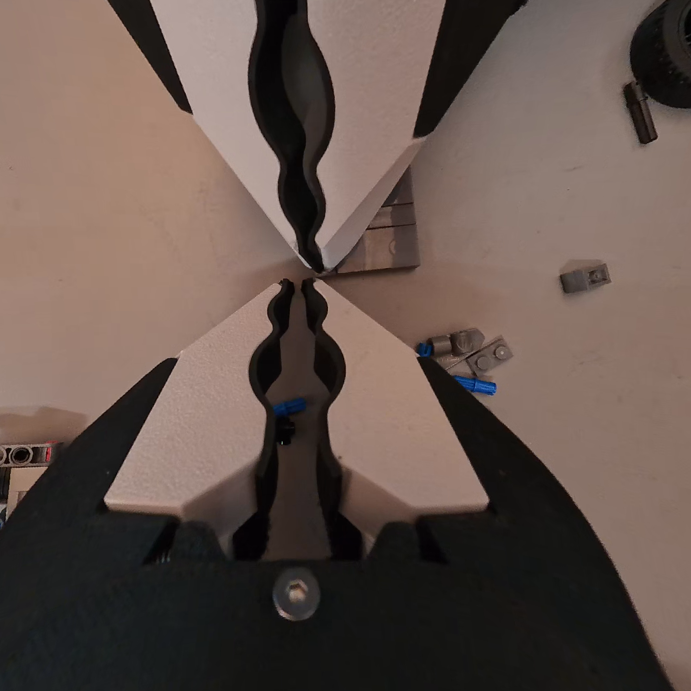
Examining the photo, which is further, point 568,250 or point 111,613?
point 568,250

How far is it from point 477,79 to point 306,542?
0.196 metres

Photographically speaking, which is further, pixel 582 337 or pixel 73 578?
pixel 582 337

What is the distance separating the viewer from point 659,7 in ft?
0.501

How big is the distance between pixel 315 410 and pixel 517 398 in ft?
0.261

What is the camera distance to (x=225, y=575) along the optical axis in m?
0.051

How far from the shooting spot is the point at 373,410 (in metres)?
0.083

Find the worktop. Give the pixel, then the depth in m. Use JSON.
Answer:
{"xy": [12, 162], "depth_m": 0.137}

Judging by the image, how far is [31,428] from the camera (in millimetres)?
142

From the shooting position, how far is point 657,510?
0.171m

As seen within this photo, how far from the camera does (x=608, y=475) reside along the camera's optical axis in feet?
0.551

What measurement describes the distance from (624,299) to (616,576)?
136 mm

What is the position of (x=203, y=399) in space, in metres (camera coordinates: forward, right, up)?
(0.081, -0.031, -0.012)

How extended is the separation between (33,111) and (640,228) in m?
0.247

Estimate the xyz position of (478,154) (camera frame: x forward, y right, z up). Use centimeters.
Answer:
(15.8, 5.2, 7.6)

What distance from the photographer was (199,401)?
8.0cm

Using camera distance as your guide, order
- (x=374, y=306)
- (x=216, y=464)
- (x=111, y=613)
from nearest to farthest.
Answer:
(x=111, y=613) → (x=216, y=464) → (x=374, y=306)

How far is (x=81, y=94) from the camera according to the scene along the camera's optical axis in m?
0.139

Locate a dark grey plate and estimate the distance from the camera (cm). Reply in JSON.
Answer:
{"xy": [390, 247], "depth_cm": 15.4}
